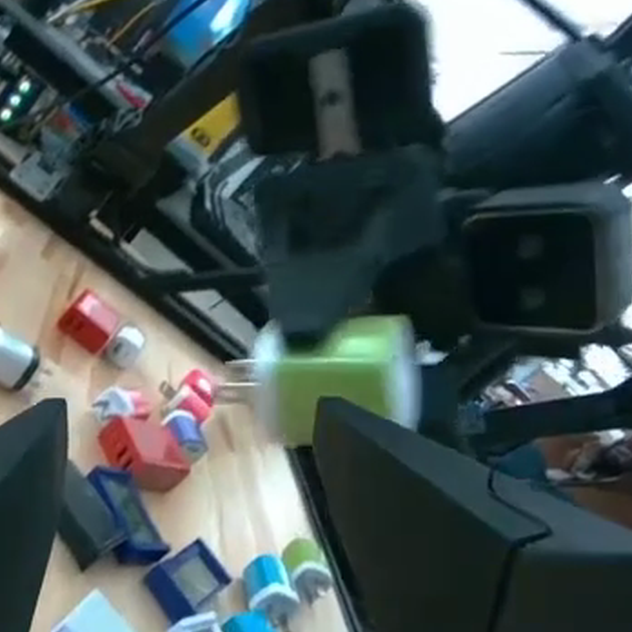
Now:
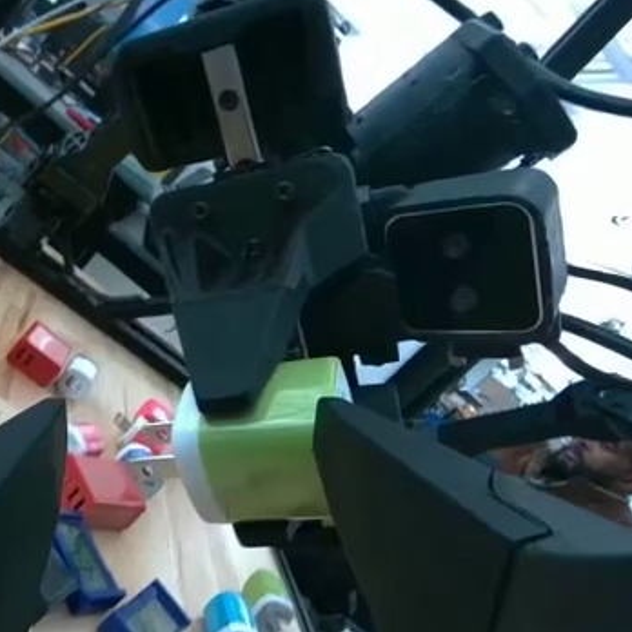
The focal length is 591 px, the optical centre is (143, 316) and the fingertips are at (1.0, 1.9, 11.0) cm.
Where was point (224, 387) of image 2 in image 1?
[306, 325]
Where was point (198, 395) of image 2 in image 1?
[286, 328]
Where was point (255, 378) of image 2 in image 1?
[329, 325]
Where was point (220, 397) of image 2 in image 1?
[304, 331]
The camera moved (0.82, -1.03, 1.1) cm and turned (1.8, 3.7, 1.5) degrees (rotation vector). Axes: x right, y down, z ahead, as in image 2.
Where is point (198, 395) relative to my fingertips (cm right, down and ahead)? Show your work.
Same point in image 1: (286, 328)
Lens distortion: small
With the camera's turn undone = (286, 328) rotated by (-1.8, -3.7, -1.5) degrees = (247, 343)
Shift in y = 343 - 395 = -52 px
Pixels from centre = 343 - 316 = 27 px
Depth = (focal length * move down - pixels from centre * move ahead) / shift = (591 * (-1.03) - 27 * 1.1) / (-52) = (-608.73 - 29.7) / (-52) = -638.43 / (-52) = 12.3 cm
Right of the camera = (x - centre x) * depth / focal length = (198 - 143) * 12.3 / 591 = 1.1 cm
Down from the camera = (y - centre y) * depth / focal length = (395 - 316) * 12.3 / 591 = 1.6 cm
From the fingertips = (right, down, depth) - fingertips = (1.1, 1.6, 12.3) - (1.0, 1.9, 11.0) = (0.1, -0.3, 1.3) cm
Between the fingers? maybe
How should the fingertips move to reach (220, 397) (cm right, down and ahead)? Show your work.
Same point in image 1: (304, 331)
Lens distortion: small
With the camera's turn undone = (304, 331) rotated by (-1.8, -3.7, -1.5) degrees = (264, 346)
Shift in y = 346 - 397 = -51 px
Pixels from centre = 346 - 316 = 30 px
Depth = (focal length * move down - pixels from centre * move ahead) / shift = (591 * (-1.03) - 30 * 1.1) / (-51) = (-608.73 - 33) / (-51) = -641.73 / (-51) = 12.6 cm
Right of the camera = (x - centre x) * depth / focal length = (220 - 143) * 12.6 / 591 = 1.6 cm
Down from the camera = (y - centre y) * depth / focal length = (397 - 316) * 12.6 / 591 = 1.7 cm
From the fingertips = (right, down, depth) - fingertips = (1.6, 1.7, 12.6) - (1.0, 1.9, 11.0) = (0.6, -0.2, 1.6) cm
Between the fingers? no
